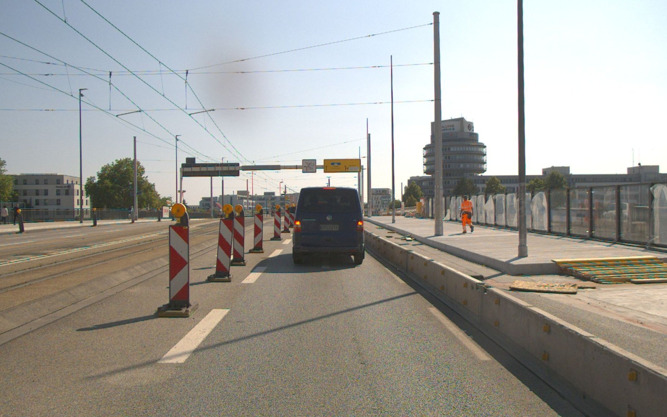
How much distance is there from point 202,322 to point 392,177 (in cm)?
3791

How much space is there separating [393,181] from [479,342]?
38624mm

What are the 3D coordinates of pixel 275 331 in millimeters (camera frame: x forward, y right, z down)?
(7214, -698, 1420)

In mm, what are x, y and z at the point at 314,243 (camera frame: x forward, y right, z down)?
(14787, -457, 832)

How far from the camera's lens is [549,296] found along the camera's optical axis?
10.9 m

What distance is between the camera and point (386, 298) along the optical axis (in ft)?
32.3

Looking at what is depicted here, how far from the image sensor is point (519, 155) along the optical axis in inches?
626

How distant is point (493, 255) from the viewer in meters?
16.5

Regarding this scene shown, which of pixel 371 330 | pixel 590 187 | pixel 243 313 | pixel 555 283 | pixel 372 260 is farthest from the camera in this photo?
pixel 590 187

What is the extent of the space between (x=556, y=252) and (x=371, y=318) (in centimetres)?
1015

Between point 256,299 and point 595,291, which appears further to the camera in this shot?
point 595,291

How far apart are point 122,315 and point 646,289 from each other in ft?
31.0

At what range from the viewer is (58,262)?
47.8 feet

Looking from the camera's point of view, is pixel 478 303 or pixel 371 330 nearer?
pixel 371 330

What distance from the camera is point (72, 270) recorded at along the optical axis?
1273cm

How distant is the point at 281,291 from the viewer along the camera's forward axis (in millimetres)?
10733

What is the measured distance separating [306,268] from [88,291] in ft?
19.3

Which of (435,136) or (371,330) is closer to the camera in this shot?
(371,330)

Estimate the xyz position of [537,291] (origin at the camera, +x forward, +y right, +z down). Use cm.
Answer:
(1157, 396, 154)

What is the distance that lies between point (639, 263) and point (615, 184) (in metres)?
6.60

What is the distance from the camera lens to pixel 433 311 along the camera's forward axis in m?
8.74

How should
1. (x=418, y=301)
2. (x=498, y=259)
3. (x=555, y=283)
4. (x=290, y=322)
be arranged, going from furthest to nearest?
(x=498, y=259) → (x=555, y=283) → (x=418, y=301) → (x=290, y=322)

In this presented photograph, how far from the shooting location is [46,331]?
7.18 metres
